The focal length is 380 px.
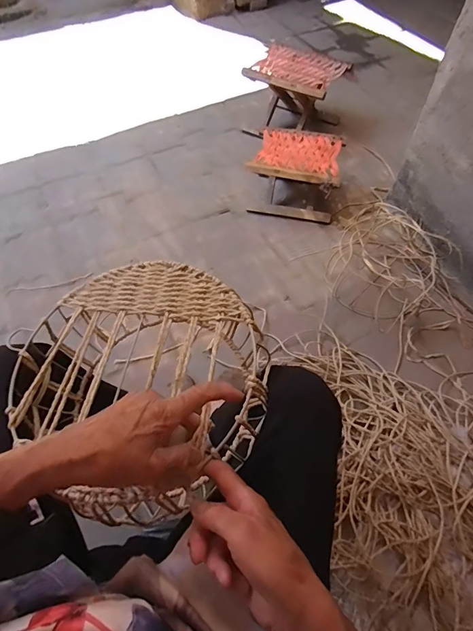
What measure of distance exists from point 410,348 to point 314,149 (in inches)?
26.58

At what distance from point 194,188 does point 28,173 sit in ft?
2.011

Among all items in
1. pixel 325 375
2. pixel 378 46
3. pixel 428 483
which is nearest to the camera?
pixel 428 483

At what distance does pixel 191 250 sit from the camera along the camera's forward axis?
4.149 ft

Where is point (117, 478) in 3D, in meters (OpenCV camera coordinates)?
(-0.089, 0.123, 0.288)

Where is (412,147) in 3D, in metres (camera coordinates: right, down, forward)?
(0.511, -0.487, 1.111)

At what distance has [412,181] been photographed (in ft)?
3.821

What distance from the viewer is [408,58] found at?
1987 mm

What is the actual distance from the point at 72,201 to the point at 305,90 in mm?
893

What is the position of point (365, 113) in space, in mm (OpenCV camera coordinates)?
(528, -826, 1567)

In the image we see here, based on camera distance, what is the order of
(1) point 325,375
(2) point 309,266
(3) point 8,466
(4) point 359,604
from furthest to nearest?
(2) point 309,266 > (1) point 325,375 > (4) point 359,604 > (3) point 8,466

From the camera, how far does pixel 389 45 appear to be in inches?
79.75

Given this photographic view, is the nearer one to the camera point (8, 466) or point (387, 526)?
point (8, 466)

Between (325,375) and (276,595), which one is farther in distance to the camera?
(325,375)

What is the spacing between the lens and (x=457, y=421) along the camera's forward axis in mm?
907

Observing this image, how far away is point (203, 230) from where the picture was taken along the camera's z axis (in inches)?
50.69

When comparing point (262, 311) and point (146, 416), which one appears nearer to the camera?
point (146, 416)

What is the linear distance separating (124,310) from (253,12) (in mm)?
2550

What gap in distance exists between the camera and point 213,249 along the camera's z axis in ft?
4.123

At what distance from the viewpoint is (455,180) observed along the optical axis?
1.043m

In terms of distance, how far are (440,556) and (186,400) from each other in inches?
28.84

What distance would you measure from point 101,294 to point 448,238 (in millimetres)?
1038

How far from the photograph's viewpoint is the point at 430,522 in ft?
2.556
